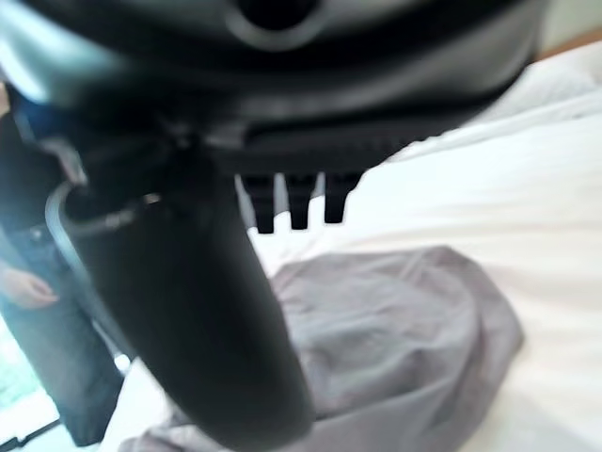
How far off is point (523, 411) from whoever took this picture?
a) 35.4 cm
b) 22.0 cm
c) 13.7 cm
c
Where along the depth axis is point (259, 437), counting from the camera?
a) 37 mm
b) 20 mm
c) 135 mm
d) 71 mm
d
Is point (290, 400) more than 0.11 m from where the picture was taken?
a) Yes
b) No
b
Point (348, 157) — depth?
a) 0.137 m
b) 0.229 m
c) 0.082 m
c
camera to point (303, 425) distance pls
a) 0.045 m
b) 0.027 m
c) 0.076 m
c
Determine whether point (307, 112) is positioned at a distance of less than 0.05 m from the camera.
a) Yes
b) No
b
